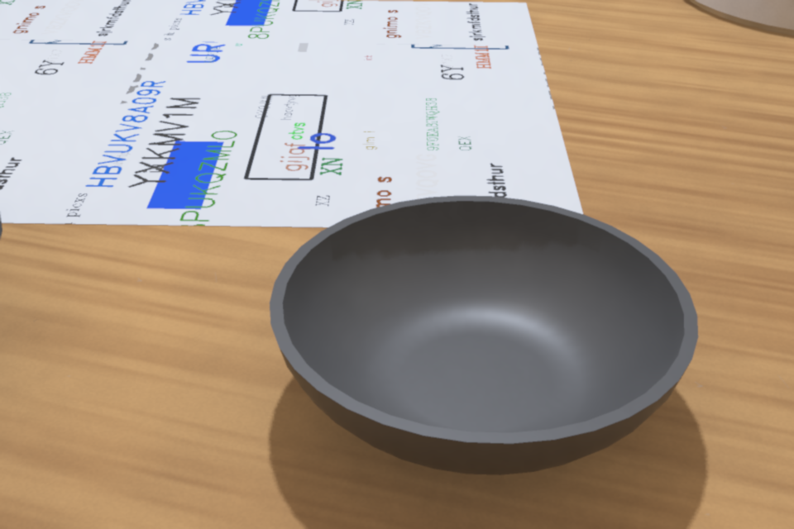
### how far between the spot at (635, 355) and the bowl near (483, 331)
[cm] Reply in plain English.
approx 4.1 cm

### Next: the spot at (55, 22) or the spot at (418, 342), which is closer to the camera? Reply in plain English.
The spot at (418, 342) is closer to the camera.

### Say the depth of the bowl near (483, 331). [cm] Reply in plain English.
Looks like 27.1 cm.

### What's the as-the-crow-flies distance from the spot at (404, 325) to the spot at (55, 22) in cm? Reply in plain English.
Roughly 28.1 cm.

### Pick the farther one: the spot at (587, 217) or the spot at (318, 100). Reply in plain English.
I'd go with the spot at (318, 100).

